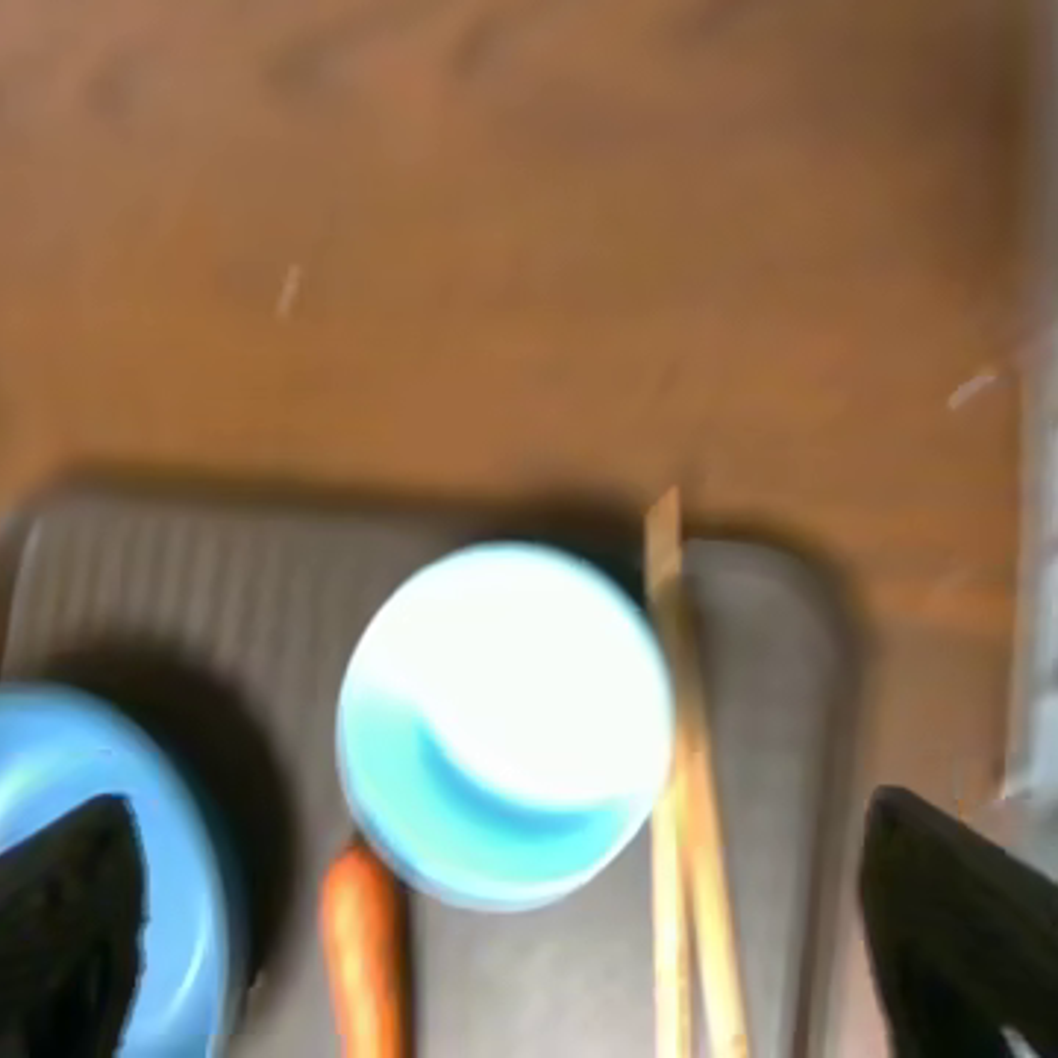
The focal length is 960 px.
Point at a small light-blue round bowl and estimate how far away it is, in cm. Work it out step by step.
Pixel: (504, 695)
Edge pixels: (385, 606), (624, 845)
Span in the image = sqrt((624 - 385)**2 + (845 - 606)**2) = 338 px
Real span ~ 11.8 cm
Distance from the camera = focal length * real span / span in the image = 960 * 11.8 / 338 = 33.5 cm
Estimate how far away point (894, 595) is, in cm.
34.5
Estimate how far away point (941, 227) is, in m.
0.354
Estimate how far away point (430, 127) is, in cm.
43.1
